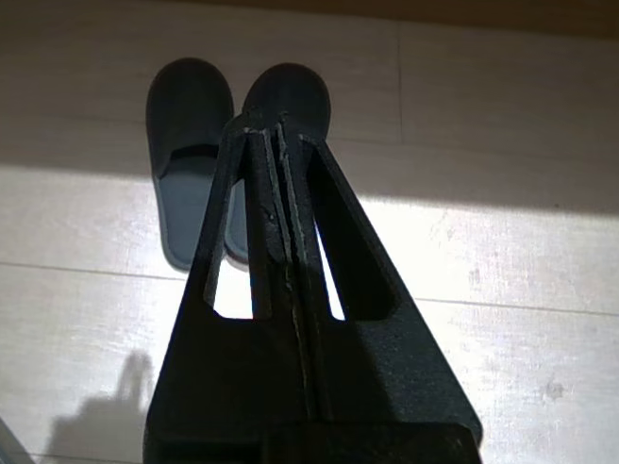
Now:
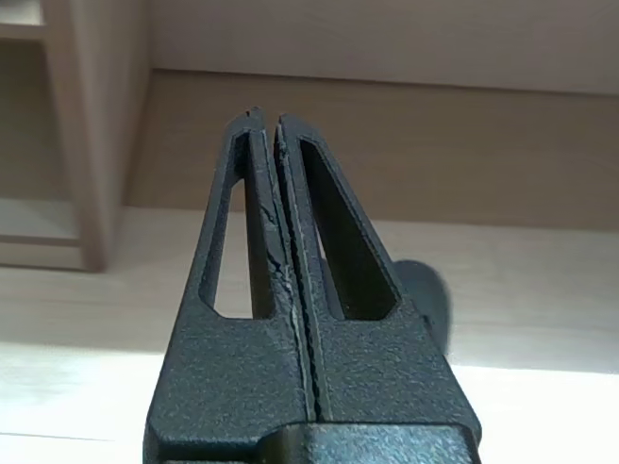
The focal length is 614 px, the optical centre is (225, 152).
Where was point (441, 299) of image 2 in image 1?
[318, 112]
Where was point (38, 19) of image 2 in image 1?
out of view
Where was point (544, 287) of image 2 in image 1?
[448, 99]
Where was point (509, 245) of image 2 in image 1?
[420, 47]
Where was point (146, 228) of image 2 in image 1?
out of view
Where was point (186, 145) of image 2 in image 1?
out of view
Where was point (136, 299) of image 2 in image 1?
out of view
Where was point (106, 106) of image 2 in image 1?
out of view
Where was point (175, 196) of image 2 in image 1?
out of view
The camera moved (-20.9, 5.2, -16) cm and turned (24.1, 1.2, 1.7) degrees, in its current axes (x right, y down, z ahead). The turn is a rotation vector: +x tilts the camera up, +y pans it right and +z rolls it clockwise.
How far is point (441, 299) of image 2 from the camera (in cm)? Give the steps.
Match in image 1: (318, 112)
Lens distortion: small
Corrected for the turn = (318, 112) rotated by (-24.1, -1.2, -1.7) degrees = (313, 377)
Disparity in x = 313 − 441 = -128 px
Pixels from centre = 313 − 225 = 88 px
Depth = (focal length × move right − pixels from centre × move ahead) / disparity = (614 × (-20.9) − 88 × (-16)) / (-128) = (-12832.6 − (-1408)) / (-128) = -11424.6 / (-128) = 89.3 cm
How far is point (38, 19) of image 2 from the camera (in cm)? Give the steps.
Match in image 1: out of view, so can't triangulate
Estimated depth ≈ 65.7 cm
